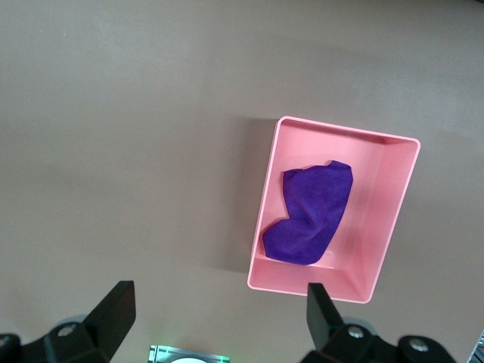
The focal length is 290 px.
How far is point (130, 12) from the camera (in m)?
0.508
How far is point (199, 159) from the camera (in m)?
0.578
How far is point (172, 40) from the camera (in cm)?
52.0
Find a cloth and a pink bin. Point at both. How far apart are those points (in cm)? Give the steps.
Cloth: pixel (314, 190), depth ≈ 57.1 cm
Pink bin: pixel (382, 159), depth ≈ 57.4 cm
Difference across the image ≈ 14.8 cm
Depth difference = 57.4 - 57.1 = 0.3 cm
Total distance = √(difference across the image² + depth difference²) = √(14.8² + 0.3²) = 14.8 cm
